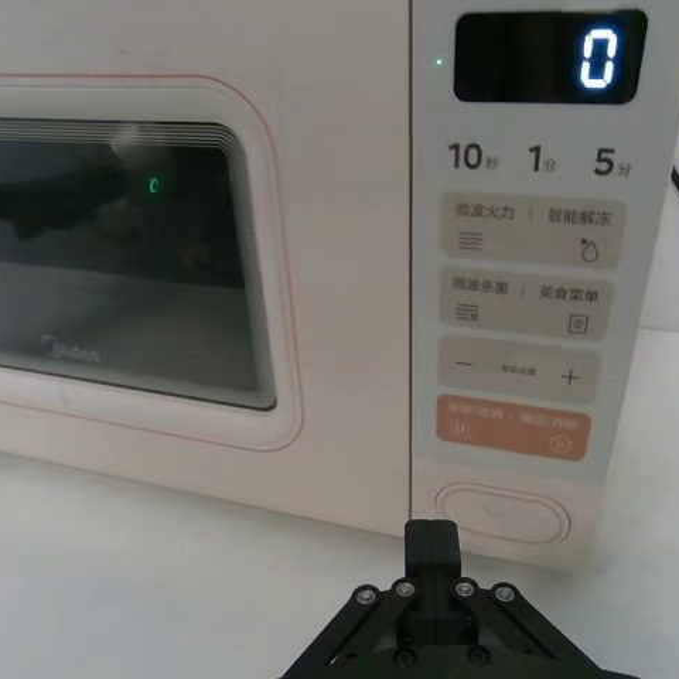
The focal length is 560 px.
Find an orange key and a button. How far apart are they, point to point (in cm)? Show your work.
Orange key: pixel (512, 426), depth ≈ 21.4 cm
Button: pixel (502, 514), depth ≈ 23.6 cm
Offset in the image plane ≈ 4.1 cm
Depth offset = 23.6 − 21.4 = 2.2 cm
Straight-line distance = √(offset in the image plane² + depth offset²) = √(4.1² + 2.2²) = 4.7 cm
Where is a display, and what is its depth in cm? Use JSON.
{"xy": [550, 58], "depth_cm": 15.5}
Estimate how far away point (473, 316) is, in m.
0.197
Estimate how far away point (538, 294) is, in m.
0.187
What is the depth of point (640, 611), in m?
0.246
